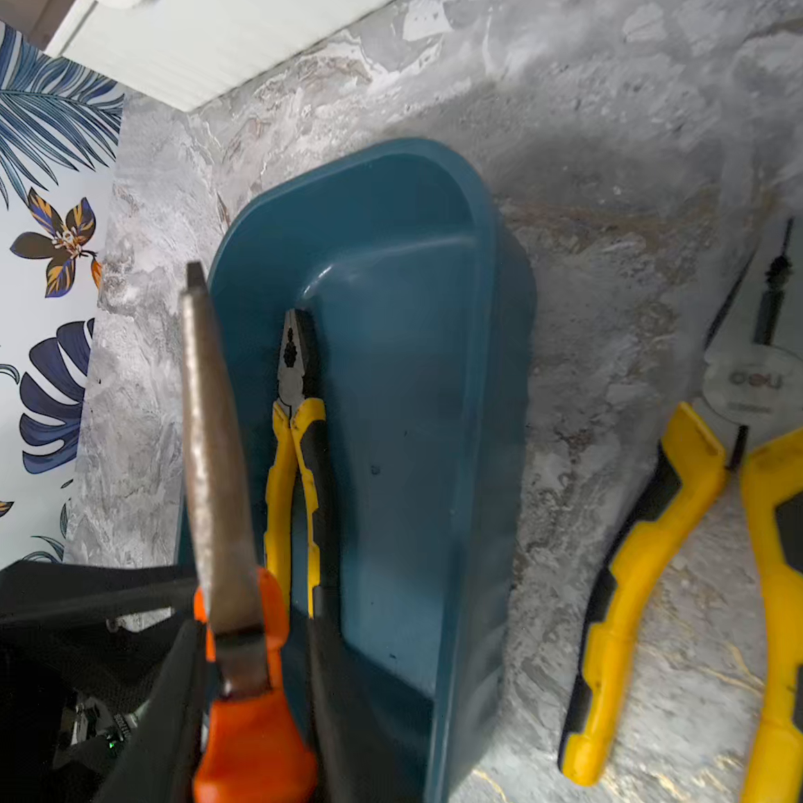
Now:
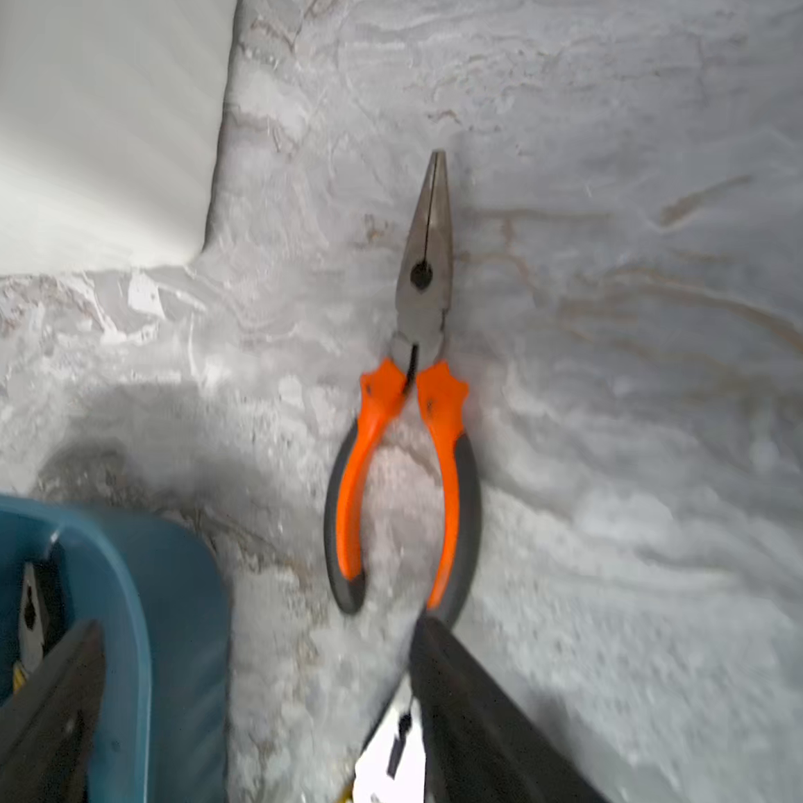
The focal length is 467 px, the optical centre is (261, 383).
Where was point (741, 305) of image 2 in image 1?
out of view
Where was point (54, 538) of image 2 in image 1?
[311, 294]
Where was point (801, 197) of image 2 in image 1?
out of view
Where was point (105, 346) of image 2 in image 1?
[372, 95]
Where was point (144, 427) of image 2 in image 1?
hidden
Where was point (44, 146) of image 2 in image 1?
out of view
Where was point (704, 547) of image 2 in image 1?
out of view
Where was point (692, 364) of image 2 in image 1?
out of view
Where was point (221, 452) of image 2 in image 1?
[527, 139]
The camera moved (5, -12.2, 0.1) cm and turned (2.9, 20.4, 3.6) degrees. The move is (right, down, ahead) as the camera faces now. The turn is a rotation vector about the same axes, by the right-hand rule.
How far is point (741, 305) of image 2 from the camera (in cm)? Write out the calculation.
Match in image 1: out of view, so can't triangulate
Depth by eye ~ 13.5 cm
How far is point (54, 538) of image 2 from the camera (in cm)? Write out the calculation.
Match in image 1: (311, 294)
Lens distortion: small, but non-square pixels can throw off triangulation
Depth by eye ~ 27.9 cm
